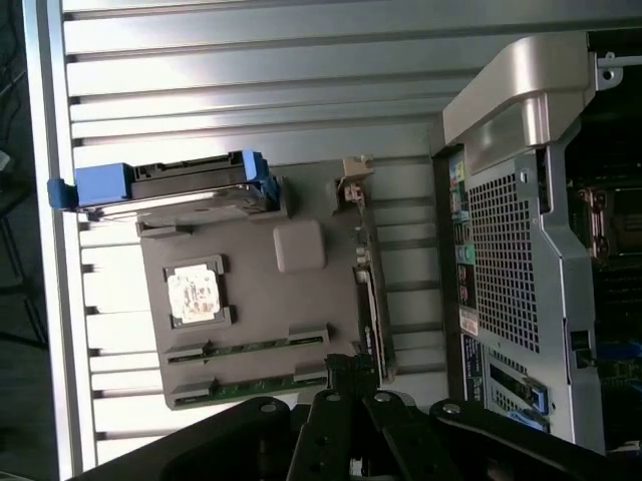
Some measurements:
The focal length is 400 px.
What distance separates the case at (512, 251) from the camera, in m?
Depth: 0.254 metres.
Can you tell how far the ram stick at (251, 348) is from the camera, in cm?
35.4 centimetres, roughly.
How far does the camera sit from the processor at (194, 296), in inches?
Depth: 13.7 inches.
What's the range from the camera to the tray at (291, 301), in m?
Maybe 0.363 metres.
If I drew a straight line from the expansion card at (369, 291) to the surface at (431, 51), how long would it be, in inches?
The distance is about 9.6 inches.
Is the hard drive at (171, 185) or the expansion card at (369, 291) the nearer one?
It looks like the hard drive is nearer.
